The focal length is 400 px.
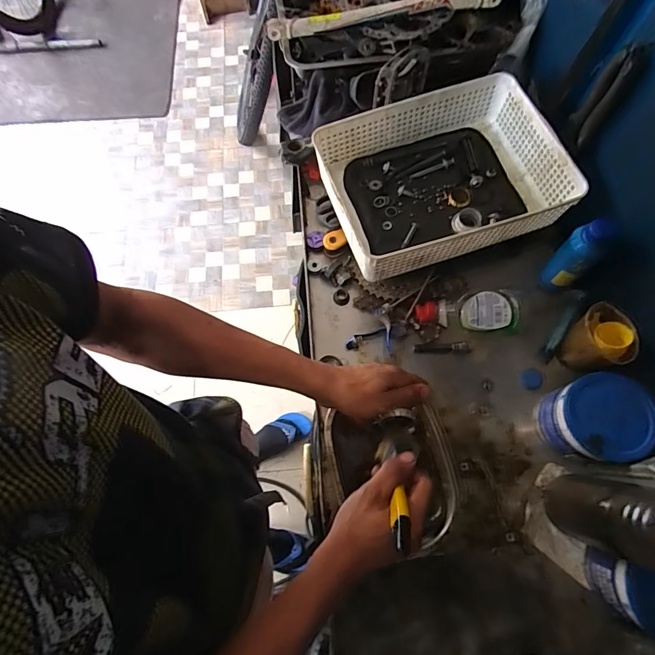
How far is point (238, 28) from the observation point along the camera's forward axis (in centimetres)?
204.1

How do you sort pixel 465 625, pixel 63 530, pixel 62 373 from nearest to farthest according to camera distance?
pixel 63 530 < pixel 62 373 < pixel 465 625

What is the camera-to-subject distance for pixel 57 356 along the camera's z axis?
0.262 meters

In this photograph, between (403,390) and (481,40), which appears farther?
(481,40)

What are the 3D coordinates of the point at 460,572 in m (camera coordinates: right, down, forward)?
(0.169, 0.311, 0.513)

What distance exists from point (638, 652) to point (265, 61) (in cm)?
181.0

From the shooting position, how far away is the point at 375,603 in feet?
1.600

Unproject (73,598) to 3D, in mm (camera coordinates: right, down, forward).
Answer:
(-135, 144, 215)

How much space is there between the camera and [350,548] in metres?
0.383

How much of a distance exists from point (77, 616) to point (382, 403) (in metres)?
0.310

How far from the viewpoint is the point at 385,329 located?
61.4 cm

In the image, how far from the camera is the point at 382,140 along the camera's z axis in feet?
2.181

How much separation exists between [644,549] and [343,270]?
476mm

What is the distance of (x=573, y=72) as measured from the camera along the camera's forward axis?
58.3 cm

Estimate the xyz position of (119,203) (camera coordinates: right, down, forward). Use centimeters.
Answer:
(-89.7, -53.3, 174.0)

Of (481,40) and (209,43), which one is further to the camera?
(209,43)

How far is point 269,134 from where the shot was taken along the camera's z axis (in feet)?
6.059

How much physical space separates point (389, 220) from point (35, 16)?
2.461m

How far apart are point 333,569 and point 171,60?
229.5cm

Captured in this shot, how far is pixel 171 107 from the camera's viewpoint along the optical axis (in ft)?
6.170

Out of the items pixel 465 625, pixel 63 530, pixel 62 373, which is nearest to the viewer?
pixel 63 530

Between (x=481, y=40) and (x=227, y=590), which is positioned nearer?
(x=227, y=590)

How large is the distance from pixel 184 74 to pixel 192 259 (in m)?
1.018
